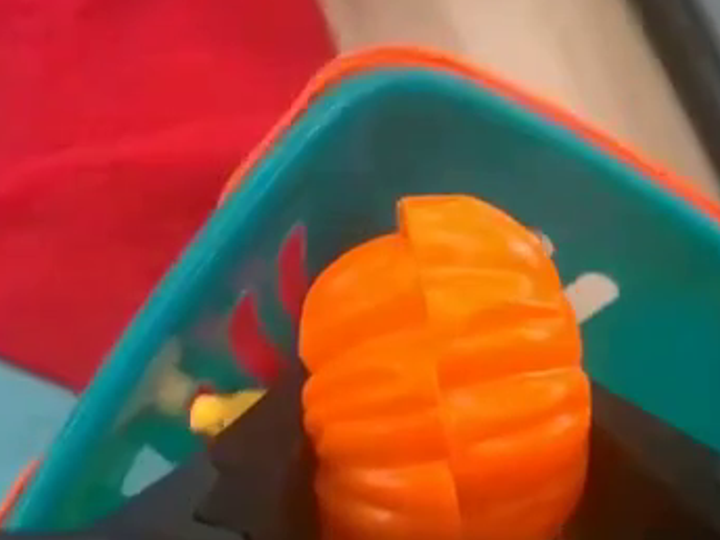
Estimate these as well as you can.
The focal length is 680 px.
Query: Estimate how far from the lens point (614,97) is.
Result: 32.6 cm
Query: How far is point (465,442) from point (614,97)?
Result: 29.2 cm
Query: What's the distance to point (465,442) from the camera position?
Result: 7.5 cm
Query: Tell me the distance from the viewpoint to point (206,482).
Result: 6.8 cm
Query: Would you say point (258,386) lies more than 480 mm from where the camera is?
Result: no
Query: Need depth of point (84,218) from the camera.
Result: 25.0 cm
